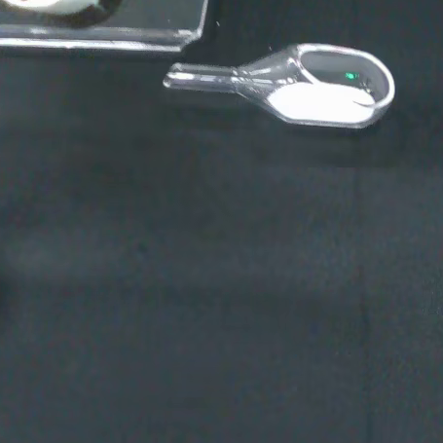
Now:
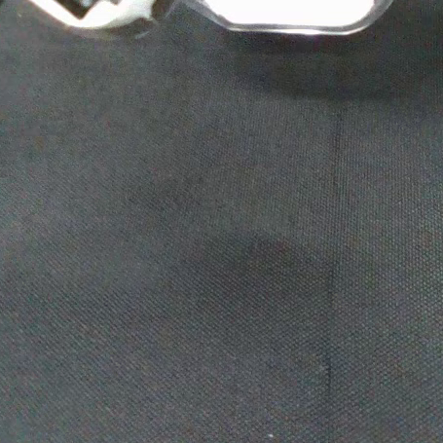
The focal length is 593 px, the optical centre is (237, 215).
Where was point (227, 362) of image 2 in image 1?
[308, 315]
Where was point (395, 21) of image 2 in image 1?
[389, 112]
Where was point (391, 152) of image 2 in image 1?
[393, 194]
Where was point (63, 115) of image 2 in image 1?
[186, 169]
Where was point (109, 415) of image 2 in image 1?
[244, 345]
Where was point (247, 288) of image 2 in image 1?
[315, 274]
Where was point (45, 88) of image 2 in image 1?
[170, 151]
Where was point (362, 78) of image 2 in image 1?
[372, 148]
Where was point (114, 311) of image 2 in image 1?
[238, 288]
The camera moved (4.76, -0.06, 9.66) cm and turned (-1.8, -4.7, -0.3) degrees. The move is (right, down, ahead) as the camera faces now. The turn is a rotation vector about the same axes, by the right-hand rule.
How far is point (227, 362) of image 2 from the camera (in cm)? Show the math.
Same point in image 1: (308, 315)
Lens distortion: small
Corrected for the turn = (308, 315) rotated by (1.8, 4.7, 0.3) degrees = (357, 298)
Disparity in x = 357 - 227 = 130 px
Pixels from centre = 357 - 237 = 120 px
Depth = (focal length · move right - pixels from centre · move ahead) / disparity = (593 · 4.76 - 120 · 9.66) / 130 = (2822.68 - 1159.2) / 130 = 1663.48 / 130 = 12.8 cm
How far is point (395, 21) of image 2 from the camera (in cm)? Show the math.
Same point in image 1: (389, 112)
Lens distortion: small
Corrected for the turn = (389, 112) rotated by (1.8, 4.7, 0.3) degrees = (444, 91)
Disparity in y = 91 - 21 = 70 px
Pixels from centre = 91 - 215 = -124 px
Depth = (focal length · move down - pixels from centre · move ahead) / disparity = (593 · (-0.06) - (-124) · 9.66) / 70 = (-35.58 - (-1197.84)) / 70 = 1162.26 / 70 = 16.6 cm
